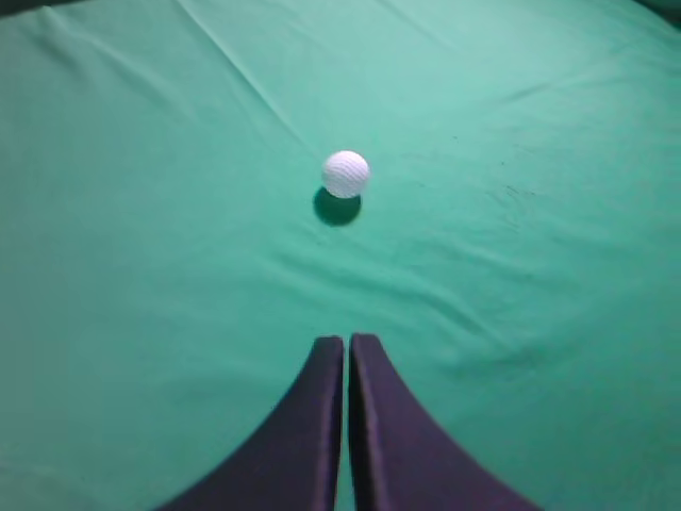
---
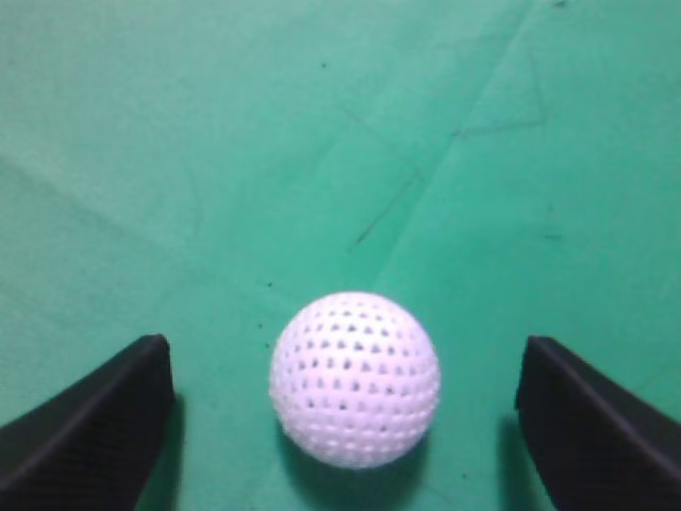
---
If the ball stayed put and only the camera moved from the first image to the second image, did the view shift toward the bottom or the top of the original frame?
The top
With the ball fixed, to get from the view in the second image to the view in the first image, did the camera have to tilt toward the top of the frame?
No
